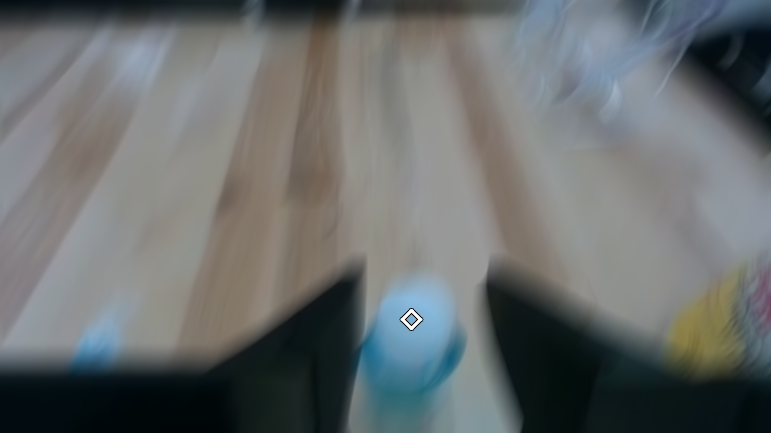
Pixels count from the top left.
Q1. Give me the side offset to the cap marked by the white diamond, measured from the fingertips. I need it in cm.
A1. 0.3 cm to the left

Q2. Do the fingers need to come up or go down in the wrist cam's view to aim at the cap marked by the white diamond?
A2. down

